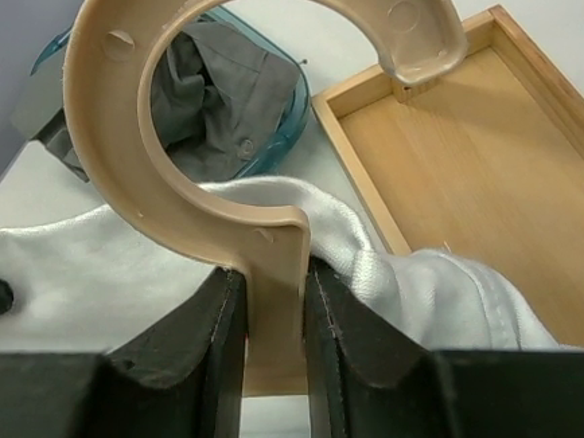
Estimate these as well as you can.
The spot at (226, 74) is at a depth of 21.4 inches.
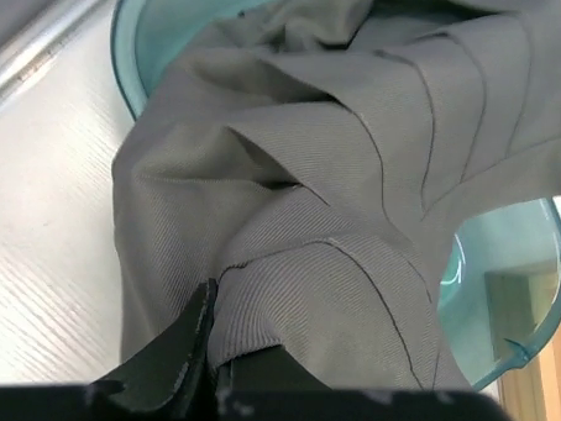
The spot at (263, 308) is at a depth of 4.3 inches.
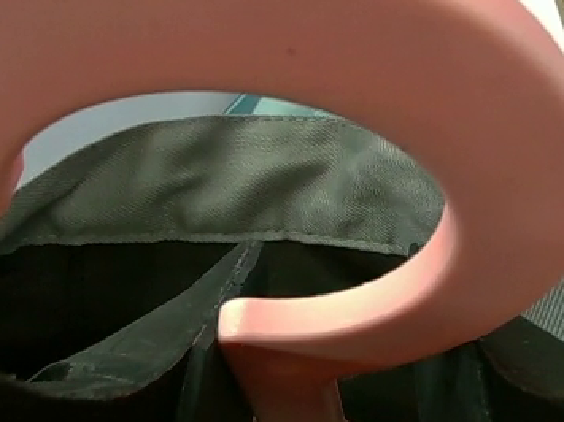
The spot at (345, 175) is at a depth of 6.9 inches.
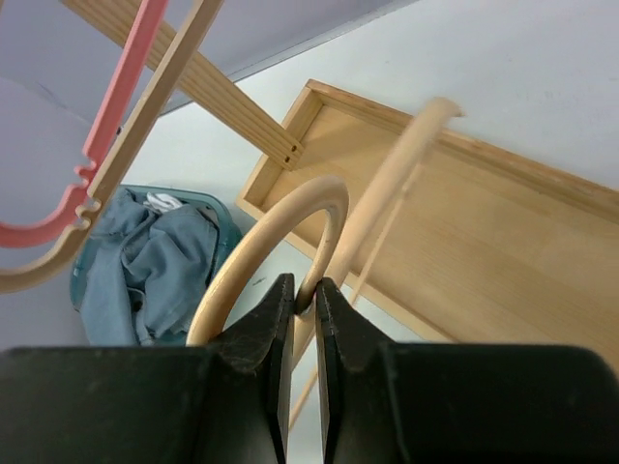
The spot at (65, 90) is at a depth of 32.1 inches.
